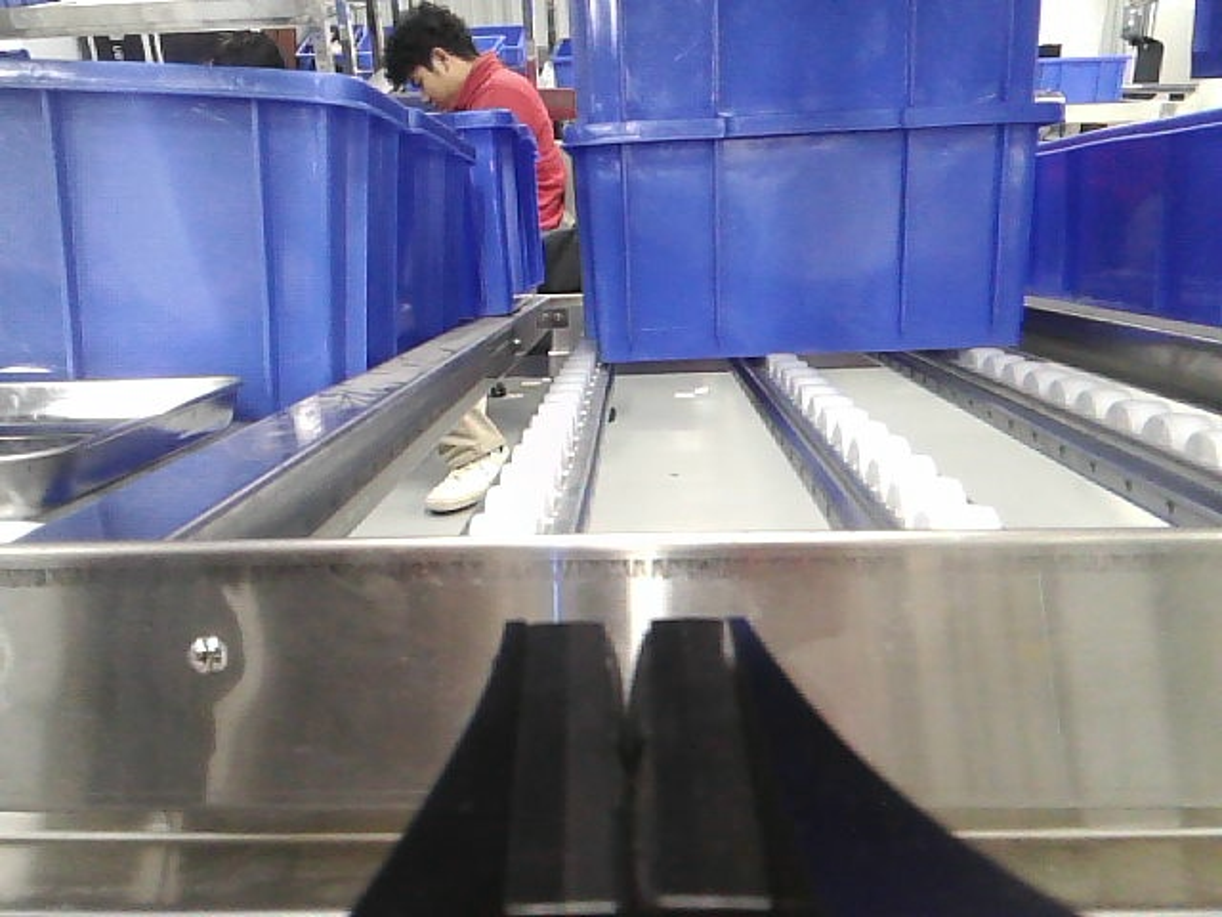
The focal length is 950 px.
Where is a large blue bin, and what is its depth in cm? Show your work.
Pixel: (506, 180)
Edge pixels: (482, 111), (522, 292)
Span in pixels = √((522 - 482)² + (292 - 111)²) = 185 px
Physical span ≈ 20.4 cm
Depth = focal length · physical span / span in pixels = 950 · 20.4 / 185 = 104.8 cm
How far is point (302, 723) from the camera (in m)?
0.22
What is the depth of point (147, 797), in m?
0.22
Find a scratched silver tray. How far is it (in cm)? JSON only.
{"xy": [90, 444], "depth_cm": 35.0}
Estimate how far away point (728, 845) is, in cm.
7.6
